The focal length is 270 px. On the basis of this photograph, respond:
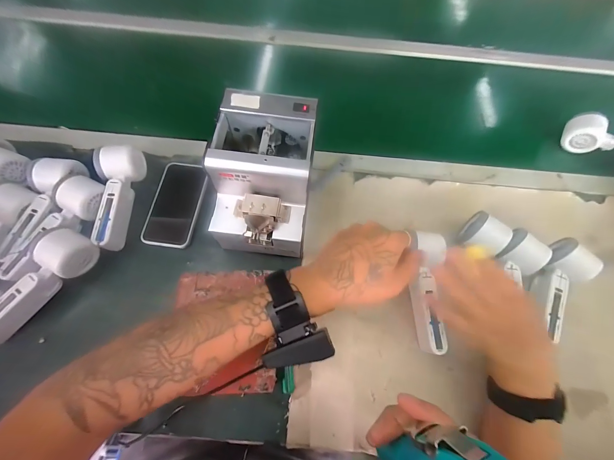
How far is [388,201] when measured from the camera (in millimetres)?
457

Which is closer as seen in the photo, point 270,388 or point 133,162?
point 270,388

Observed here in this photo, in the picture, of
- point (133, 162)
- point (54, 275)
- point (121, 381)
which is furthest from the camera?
point (133, 162)

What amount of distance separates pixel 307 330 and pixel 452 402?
0.727ft

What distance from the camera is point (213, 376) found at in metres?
0.316

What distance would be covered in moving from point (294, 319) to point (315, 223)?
0.689ft

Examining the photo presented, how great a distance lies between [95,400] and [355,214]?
0.380m

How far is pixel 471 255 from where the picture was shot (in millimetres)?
296

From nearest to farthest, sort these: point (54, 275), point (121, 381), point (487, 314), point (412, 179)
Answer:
point (121, 381) < point (487, 314) < point (54, 275) < point (412, 179)

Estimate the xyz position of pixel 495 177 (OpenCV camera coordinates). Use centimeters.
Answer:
(34.3, -9.6, 48.9)

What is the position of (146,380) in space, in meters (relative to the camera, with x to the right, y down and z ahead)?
(-0.132, 0.124, 0.220)

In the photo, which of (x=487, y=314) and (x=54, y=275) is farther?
(x=54, y=275)

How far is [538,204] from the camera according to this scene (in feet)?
1.538

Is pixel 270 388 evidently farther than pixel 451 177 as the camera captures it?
No

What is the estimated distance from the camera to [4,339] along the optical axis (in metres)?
0.340

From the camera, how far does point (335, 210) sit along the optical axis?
45.0cm

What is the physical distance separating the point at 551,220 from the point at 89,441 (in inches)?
26.10

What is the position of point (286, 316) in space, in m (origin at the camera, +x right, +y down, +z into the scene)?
(-0.019, 0.080, 0.249)

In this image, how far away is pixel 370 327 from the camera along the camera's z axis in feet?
1.232

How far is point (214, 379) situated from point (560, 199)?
621 millimetres

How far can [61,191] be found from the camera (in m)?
0.371

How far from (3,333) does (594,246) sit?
0.879 m

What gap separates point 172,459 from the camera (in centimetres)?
42.4
